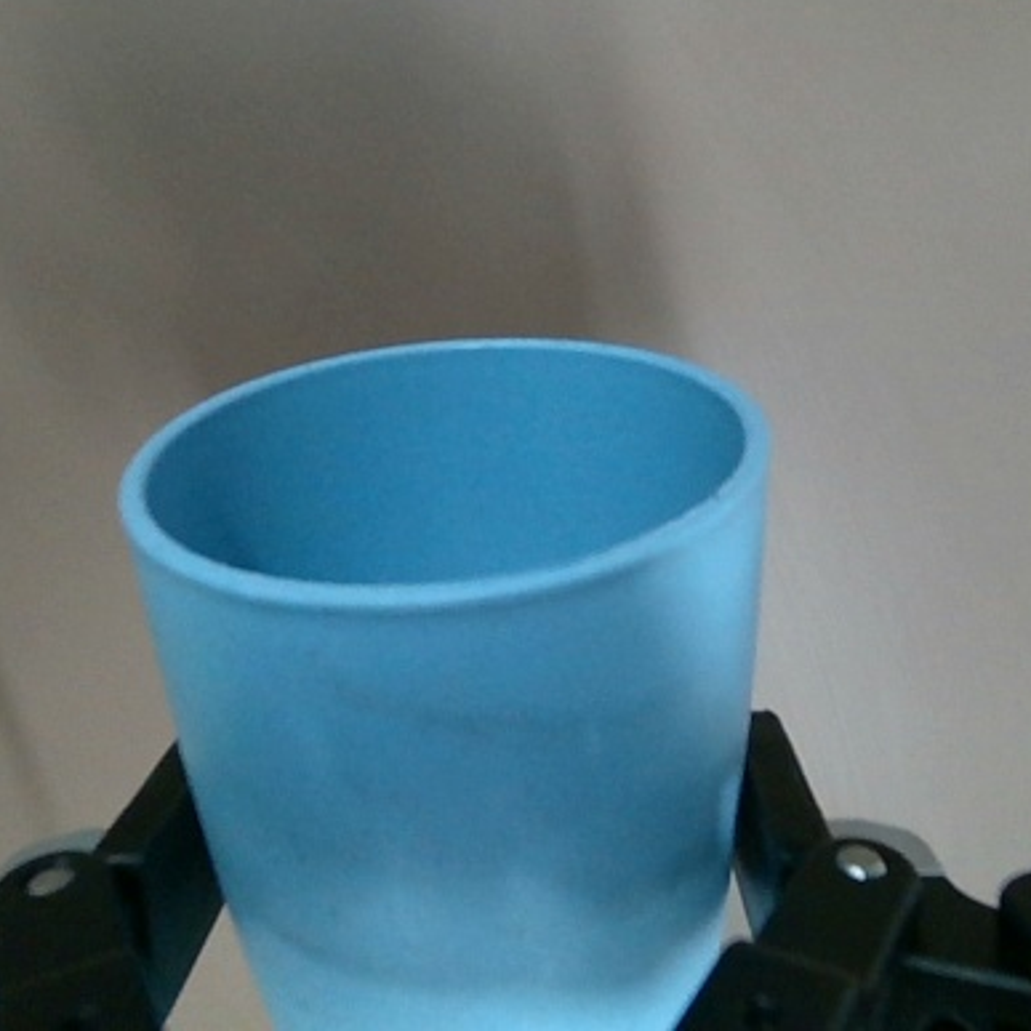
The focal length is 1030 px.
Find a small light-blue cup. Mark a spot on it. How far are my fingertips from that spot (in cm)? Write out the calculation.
Where the fingertips would meet: pixel (487, 771), depth ≈ 16.4 cm
Small light-blue cup: pixel (470, 723), depth ≈ 10.4 cm
Ahead = object depth - fingertip depth = 10.4 - 16.4 = -6.0 cm
Right of the fingertips ≈ 0.2 cm
Down from the fingertips ≈ -2.7 cm
Distance = √(ahead² + right² + down²) = √((-6.0)² + 0.2² + (-2.7)²) = 6.6 cm
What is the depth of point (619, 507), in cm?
16.4
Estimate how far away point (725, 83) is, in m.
0.22
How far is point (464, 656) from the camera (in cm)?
10.1
